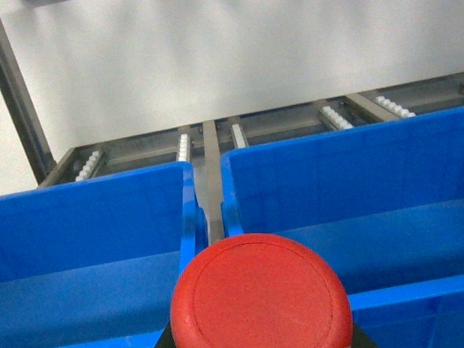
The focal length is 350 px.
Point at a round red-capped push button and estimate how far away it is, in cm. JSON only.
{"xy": [262, 313], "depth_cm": 6.7}
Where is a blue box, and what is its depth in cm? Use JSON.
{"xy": [391, 199], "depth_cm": 58.1}
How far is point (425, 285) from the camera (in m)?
0.261
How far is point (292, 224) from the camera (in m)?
0.593
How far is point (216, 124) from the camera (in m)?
1.146
